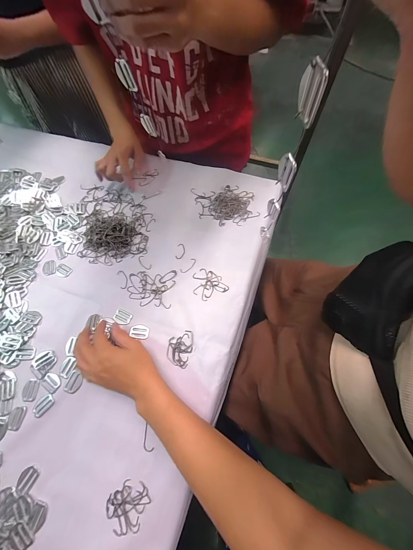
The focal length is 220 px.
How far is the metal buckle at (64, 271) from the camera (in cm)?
43.4
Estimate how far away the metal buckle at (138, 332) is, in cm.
37.6
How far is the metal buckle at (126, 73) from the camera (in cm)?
26.8
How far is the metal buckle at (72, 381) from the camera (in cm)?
35.2
